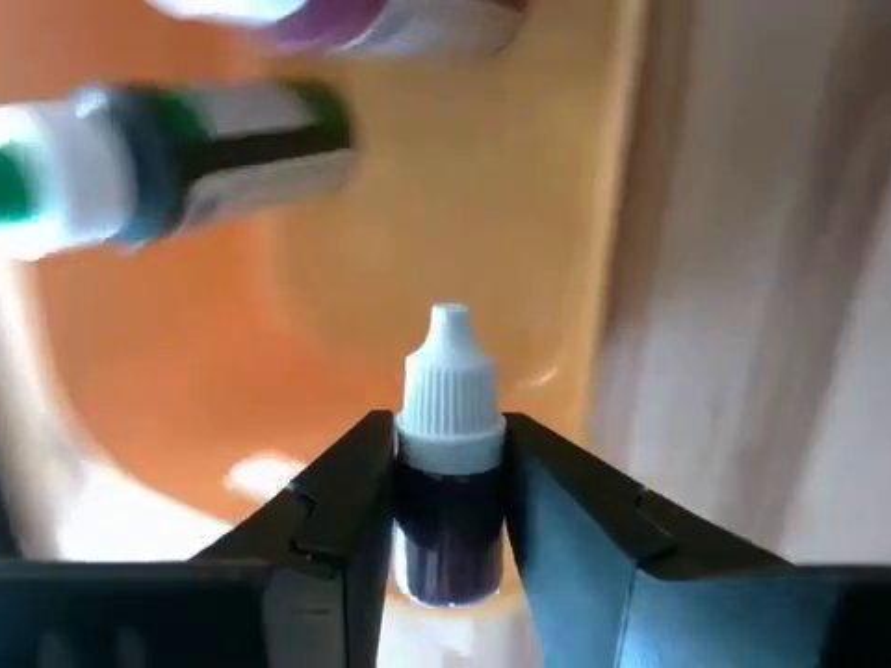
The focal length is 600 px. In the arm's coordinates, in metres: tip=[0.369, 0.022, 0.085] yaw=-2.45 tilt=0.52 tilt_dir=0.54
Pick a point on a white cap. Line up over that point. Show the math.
White cap: pixel (451, 394)
Going straight down, the gripper lands at: (454, 443)
Gap right in the image: about 0.006 m
Gap up in the image: about 0.016 m
Image right, in the arm's axes = (cos(yaw), sin(yaw)) = (cos(-2.45), sin(-2.45)) = (-0.770, -0.638)
Image up, in the arm's axes = (-sin(yaw), cos(yaw)) = (0.638, -0.770)
Move = gap right * image right + gap up * image up = 0.006 * (-0.770, -0.638) + 0.016 * (0.638, -0.770) = (0.006, -0.016) m
New position = tip + move = (0.369, 0.022) + (0.006, -0.016) = (0.375, 0.006) m
Length of the move = sqrt(0.006^2 + (-0.016)^2) = 0.017 m
Already lined up (within 0.02 m)? 0.017 < 0.02, so yes
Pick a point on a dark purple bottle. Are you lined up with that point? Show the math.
Dark purple bottle: pixel (450, 529)
Going straight down, the gripper lands at: (454, 443)
Gap right in the image: about 0.007 m
Gap up in the image: about -0.006 m
Image right, in the arm's axes = (cos(yaw), sin(yaw)) = (cos(-2.45), sin(-2.45)) = (-0.770, -0.638)
Image up, in the arm's axes = (-sin(yaw), cos(yaw)) = (0.638, -0.770)
Move = gap right * image right + gap up * image up = 0.007 * (-0.770, -0.638) + (-0.006) * (0.638, -0.770) = (-0.009, 0.000) m
New position = tip + move = (0.369, 0.022) + (-0.009, 0.000) = (0.360, 0.022) m
Length of the move = sqrt((-0.009)^2 + 0.000^2) = 0.009 m
Lined up (within 0.02 m)? 0.009 < 0.02, so yes
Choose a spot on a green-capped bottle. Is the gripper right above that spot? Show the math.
Green-capped bottle: pixel (117, 160)
Going straight down, the gripper lands at: (454, 443)
Gap right in the image: about -0.066 m
Gap up in the image: about 0.050 m
Image right, in the arm's axes = (cos(yaw), sin(yaw)) = (cos(-2.45), sin(-2.45)) = (-0.770, -0.638)
Image up, in the arm's axes = (-sin(yaw), cos(yaw)) = (0.638, -0.770)
Move = gap right * image right + gap up * image up = -0.066 * (-0.770, -0.638) + 0.050 * (0.638, -0.770) = (0.083, 0.004) m
New position = tip + move = (0.369, 0.022) + (0.083, 0.004) = (0.452, 0.026) m
Length of the move = sqrt(0.083^2 + 0.004^2) = 0.083 m
Lined up (within 0.02 m)? 0.083 >= 0.02, so no
